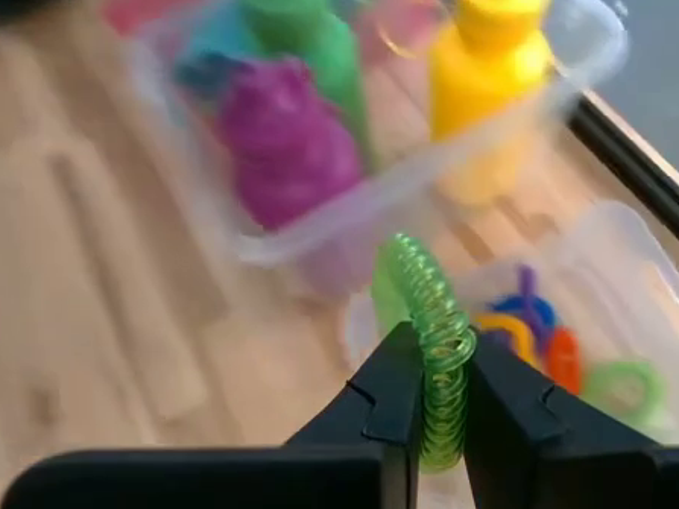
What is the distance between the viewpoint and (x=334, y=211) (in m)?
0.241

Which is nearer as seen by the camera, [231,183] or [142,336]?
[231,183]

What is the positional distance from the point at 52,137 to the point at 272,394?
0.336 m

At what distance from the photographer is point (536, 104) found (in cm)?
24.9

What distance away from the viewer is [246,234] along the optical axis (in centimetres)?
25.1

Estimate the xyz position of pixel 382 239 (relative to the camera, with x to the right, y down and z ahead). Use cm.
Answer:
(2.9, -1.0, 32.1)

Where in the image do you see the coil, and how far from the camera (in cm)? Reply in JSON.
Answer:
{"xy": [433, 400], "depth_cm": 8.5}

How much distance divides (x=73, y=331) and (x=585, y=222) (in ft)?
1.283

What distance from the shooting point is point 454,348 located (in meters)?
0.087

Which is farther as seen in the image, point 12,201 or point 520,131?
point 12,201

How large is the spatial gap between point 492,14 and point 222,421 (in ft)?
1.019

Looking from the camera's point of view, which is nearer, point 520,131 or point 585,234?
point 520,131

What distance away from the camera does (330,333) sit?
0.371 m

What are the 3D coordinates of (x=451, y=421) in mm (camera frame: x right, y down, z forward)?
(20, 30, 85)

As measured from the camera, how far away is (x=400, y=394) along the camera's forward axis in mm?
71

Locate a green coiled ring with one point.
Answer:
[427, 310]

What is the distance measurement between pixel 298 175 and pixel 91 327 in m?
0.249

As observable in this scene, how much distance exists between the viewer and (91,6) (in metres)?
0.567

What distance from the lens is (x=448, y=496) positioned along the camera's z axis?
1.023 ft
